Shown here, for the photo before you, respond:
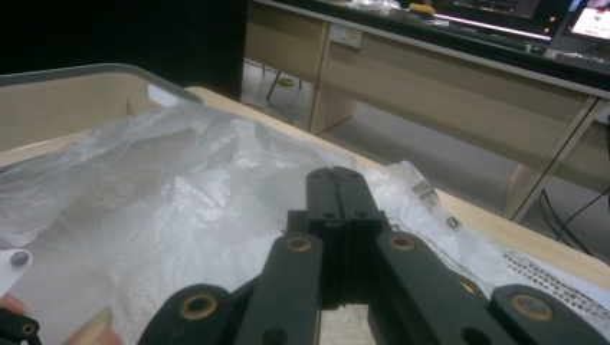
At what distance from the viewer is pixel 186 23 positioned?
1281mm

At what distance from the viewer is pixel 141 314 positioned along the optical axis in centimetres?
23.4

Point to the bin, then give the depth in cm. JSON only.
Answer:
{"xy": [65, 101], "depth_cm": 41.0}

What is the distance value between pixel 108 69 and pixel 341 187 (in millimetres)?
466

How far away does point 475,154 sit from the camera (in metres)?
2.241

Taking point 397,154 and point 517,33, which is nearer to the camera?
point 517,33

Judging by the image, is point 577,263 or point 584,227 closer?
point 577,263

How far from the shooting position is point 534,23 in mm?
1492

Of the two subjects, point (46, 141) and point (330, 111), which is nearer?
point (46, 141)

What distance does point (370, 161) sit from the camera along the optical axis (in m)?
0.529

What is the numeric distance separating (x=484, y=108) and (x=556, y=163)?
1.235ft

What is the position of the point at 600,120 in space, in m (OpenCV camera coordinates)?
(1.143, -0.203, 1.201)

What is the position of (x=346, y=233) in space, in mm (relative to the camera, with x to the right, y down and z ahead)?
(11, 16, 81)

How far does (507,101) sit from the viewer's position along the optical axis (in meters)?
1.349

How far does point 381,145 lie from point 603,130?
43.64 inches

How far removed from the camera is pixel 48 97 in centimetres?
39.3

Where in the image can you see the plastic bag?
(166, 187)

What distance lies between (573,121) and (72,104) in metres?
1.626

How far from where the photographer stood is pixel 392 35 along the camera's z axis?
142.9 centimetres
